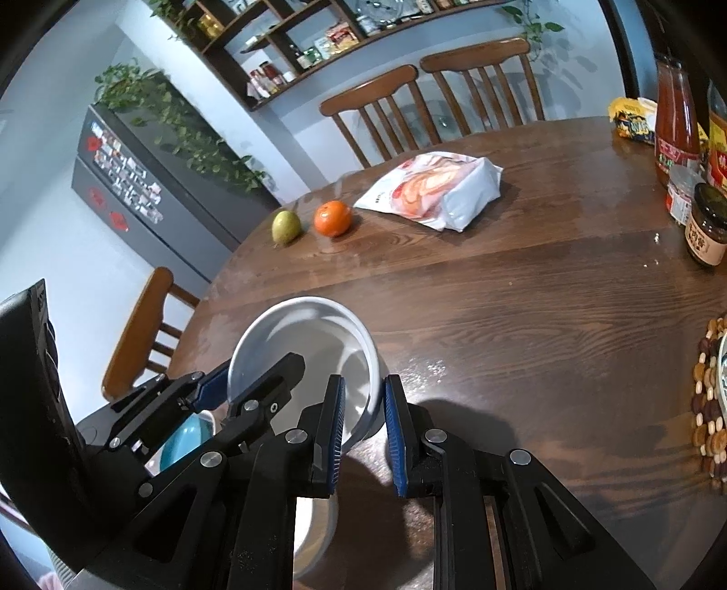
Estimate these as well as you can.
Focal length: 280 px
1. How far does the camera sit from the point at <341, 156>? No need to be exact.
The point at <341, 156> sits about 134cm away.
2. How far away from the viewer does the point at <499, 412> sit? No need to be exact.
Its depth is about 18cm.
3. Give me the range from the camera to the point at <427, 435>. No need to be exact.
Somewhere near 8cm.
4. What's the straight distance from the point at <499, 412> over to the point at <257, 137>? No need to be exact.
It's about 147cm.
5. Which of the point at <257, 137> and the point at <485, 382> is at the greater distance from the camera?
The point at <257, 137> is the more distant one.
